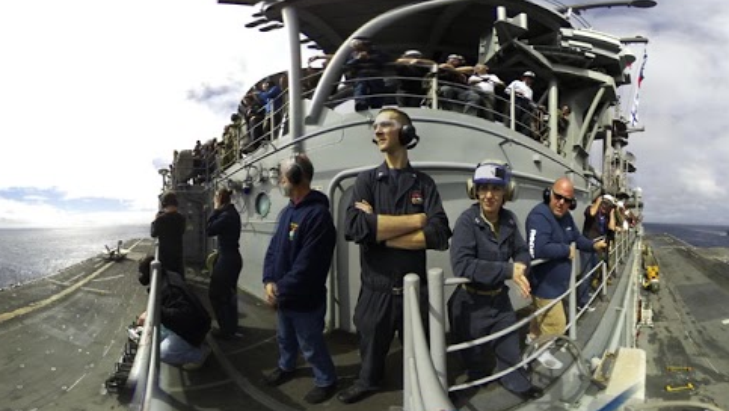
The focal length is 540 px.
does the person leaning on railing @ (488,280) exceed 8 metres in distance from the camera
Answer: No.
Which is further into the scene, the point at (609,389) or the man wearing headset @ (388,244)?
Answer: The point at (609,389).
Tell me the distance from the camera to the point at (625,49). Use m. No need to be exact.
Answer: 4.1 metres.
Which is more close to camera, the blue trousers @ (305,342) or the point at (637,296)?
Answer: The blue trousers @ (305,342).
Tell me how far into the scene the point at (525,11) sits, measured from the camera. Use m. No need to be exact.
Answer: 3.9 metres.
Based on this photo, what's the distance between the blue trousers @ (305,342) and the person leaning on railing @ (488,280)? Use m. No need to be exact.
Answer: 1.4 metres.
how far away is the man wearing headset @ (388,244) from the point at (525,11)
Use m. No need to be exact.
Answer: 2.0 metres.
